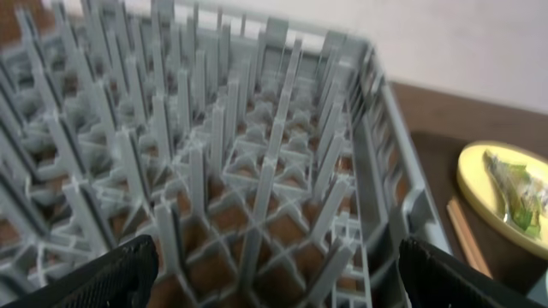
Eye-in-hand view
1. Is the gripper going to be short of the grey dish rack at (204, 133) even after moving 400mm in the direction it points? Write 1 for yes and 0 for no.
0
2. Is the gripper going to be short of the pale yellow plate at (476, 185) even after moving 100mm in the direction it points? Write 1 for yes and 0 for no.
1
3. Sideways move to line up with the pale yellow plate at (476, 185), please.
251mm right.
4. gripper has to go left to reach the grey dish rack at (204, 133)? Write 1 for yes and 0 for no.
1
